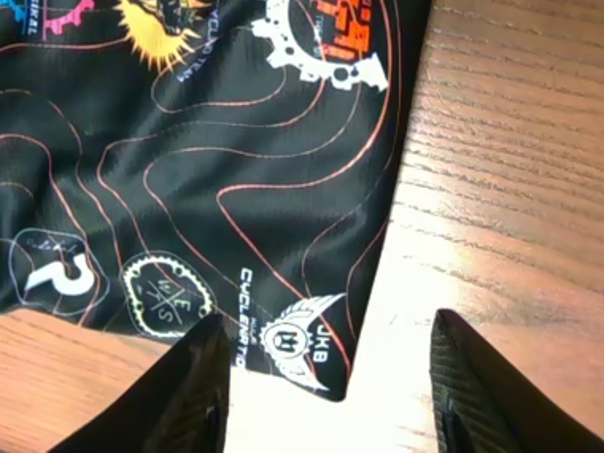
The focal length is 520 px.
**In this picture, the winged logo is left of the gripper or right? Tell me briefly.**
For the winged logo, it's left.

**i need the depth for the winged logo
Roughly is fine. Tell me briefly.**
Depth: 0.20 m.

